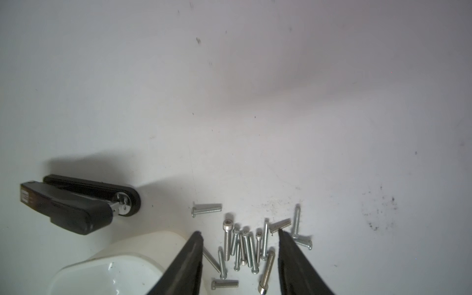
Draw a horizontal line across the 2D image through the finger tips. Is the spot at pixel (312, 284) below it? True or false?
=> True
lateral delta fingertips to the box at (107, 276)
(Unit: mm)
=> Left: 186 mm
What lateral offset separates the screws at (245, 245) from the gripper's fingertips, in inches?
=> Right: 0.4 in
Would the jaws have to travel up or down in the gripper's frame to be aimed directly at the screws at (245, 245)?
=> Down
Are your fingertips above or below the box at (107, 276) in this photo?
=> Above
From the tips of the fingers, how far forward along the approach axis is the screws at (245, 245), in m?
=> 0.069 m
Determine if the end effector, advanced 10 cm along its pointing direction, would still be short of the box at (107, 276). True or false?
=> False
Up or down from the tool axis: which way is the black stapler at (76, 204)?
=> Down
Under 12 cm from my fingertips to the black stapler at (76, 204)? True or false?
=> False
